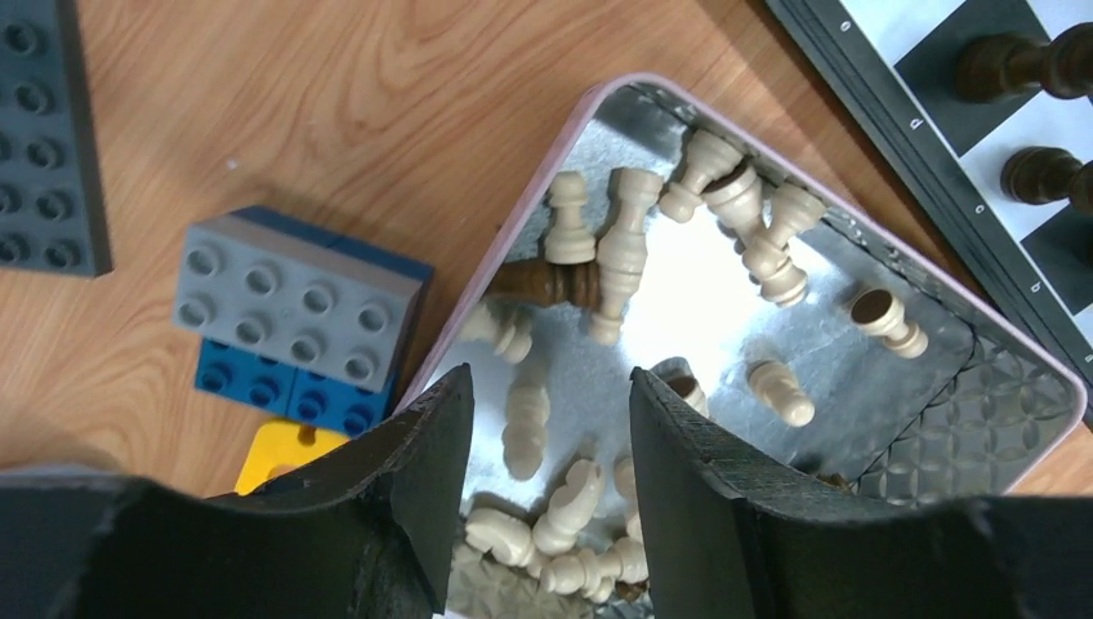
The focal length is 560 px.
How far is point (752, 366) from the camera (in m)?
0.206
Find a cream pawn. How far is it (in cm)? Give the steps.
Pixel: (624, 252)
Edges: (599, 341), (644, 170)
Size in the image = √((644 - 599)² + (341 - 170)²) = 177 px
Actual size ≈ 5.7 cm
Depth = focal length × actual size / size in the image = 560 × 5.7 / 177 = 18.0 cm
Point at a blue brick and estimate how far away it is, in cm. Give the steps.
Pixel: (240, 377)
Edges: (199, 363), (290, 392)
Size in the image = √((290 - 199)² + (392 - 363)²) = 96 px
Actual size ≈ 3.1 cm
Depth = focal length × actual size / size in the image = 560 × 3.1 / 96 = 18.1 cm
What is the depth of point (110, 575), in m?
0.031
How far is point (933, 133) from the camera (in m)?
0.162
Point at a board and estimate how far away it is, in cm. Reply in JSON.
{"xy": [882, 48], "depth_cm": 15.4}
